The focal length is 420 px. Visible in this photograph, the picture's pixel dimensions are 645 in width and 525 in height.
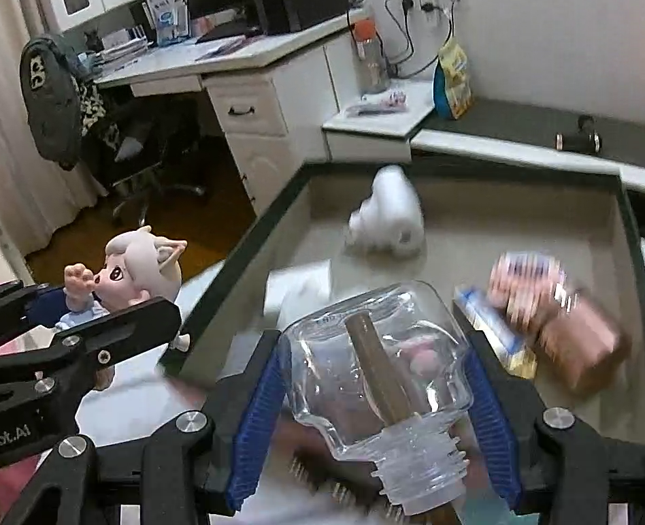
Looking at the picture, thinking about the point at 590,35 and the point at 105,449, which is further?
the point at 590,35

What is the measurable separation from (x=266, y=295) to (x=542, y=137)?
99.3cm

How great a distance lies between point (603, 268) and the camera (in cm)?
26.7

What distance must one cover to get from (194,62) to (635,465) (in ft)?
4.673

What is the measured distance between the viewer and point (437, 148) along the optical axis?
1.077 meters

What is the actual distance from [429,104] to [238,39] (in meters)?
0.731

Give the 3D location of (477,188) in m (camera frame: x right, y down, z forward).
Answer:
(0.127, -0.060, 0.327)

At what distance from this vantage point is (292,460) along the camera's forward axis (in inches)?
9.17

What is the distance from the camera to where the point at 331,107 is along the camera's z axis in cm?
128.6

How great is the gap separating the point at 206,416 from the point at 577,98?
4.441 feet

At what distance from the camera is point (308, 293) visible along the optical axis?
264 millimetres

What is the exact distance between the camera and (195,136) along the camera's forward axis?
1.886 meters

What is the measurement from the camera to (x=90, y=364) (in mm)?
127

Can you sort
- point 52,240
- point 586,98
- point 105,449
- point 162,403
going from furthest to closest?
point 52,240, point 586,98, point 162,403, point 105,449

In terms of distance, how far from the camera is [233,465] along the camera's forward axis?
7.2cm

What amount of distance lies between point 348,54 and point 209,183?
110.7 centimetres

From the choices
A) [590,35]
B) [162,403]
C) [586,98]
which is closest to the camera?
[162,403]

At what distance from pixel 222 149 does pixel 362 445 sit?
2.459m

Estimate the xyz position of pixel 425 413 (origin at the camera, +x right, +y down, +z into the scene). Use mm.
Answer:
(23, 35, 90)

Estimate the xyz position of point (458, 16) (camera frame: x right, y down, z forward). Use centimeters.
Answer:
(41.3, -77.7, 111.3)

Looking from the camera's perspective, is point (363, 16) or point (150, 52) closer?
point (363, 16)

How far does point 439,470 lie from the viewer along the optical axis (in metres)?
0.091

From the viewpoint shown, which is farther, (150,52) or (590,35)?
(150,52)
